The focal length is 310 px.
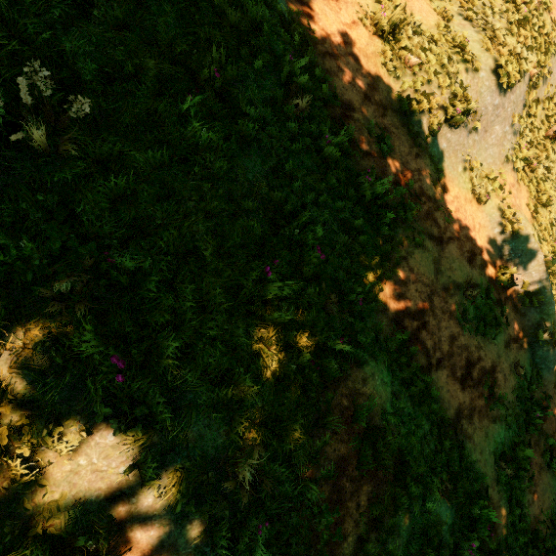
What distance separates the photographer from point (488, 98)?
27.4 feet

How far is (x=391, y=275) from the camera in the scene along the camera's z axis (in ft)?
18.5

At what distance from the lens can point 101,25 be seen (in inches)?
110

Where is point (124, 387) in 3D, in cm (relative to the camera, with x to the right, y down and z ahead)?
(-125, 90, 257)

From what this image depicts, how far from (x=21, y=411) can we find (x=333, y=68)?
7.10 m

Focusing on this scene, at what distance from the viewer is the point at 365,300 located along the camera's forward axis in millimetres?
4841

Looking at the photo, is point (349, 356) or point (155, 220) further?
point (349, 356)

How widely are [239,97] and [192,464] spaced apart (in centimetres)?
396

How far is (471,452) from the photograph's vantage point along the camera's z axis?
235 inches

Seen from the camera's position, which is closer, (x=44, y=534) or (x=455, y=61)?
(x=44, y=534)

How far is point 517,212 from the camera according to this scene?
893 centimetres

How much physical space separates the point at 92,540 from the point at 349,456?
2604mm

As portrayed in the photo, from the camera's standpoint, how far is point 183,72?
327 centimetres

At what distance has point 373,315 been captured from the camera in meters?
5.08

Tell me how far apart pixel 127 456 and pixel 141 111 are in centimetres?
303

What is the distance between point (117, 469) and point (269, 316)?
6.29 feet

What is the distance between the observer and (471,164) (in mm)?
8695

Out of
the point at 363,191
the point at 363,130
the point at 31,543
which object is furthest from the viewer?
the point at 363,130

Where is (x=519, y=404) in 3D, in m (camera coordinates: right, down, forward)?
(6.07, 3.17, 7.66)

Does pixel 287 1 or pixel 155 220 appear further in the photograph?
pixel 287 1

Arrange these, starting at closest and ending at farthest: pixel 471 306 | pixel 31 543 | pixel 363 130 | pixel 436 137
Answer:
pixel 31 543, pixel 363 130, pixel 471 306, pixel 436 137

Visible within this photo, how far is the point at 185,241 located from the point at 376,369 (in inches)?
128

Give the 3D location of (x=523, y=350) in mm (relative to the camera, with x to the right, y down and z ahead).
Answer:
(6825, 2016, 8498)
